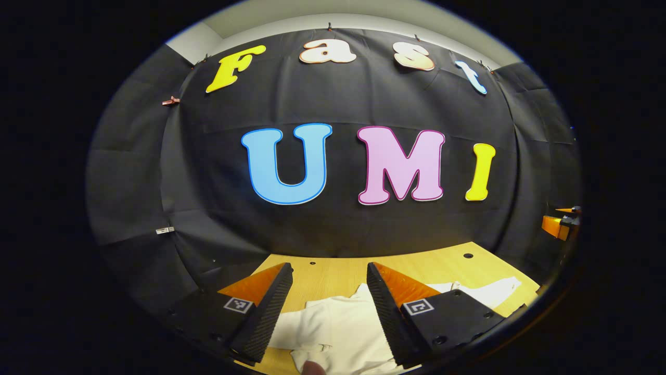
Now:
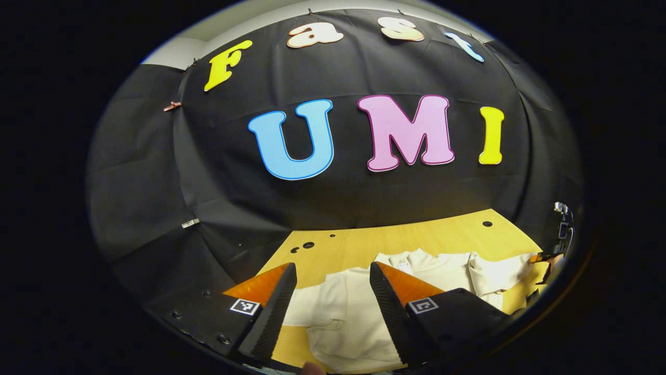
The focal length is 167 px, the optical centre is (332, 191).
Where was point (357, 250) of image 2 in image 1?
[338, 279]
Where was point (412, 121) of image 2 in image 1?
[407, 156]
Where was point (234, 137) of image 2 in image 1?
[225, 148]
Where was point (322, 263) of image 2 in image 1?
[302, 290]
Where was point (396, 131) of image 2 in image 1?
[391, 165]
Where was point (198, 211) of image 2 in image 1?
[174, 219]
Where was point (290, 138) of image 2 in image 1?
[283, 160]
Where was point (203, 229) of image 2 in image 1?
[177, 238]
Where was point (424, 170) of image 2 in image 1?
[413, 205]
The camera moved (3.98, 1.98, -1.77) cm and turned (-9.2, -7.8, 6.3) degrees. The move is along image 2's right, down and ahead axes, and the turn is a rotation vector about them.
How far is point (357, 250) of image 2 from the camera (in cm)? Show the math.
Match in image 1: (338, 279)
Lens distortion: too large to triangulate
Estimated depth ≈ 62.1 cm
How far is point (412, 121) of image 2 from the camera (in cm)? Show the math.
Match in image 1: (407, 156)
Lens distortion: too large to triangulate
Estimated depth ≈ 49.9 cm
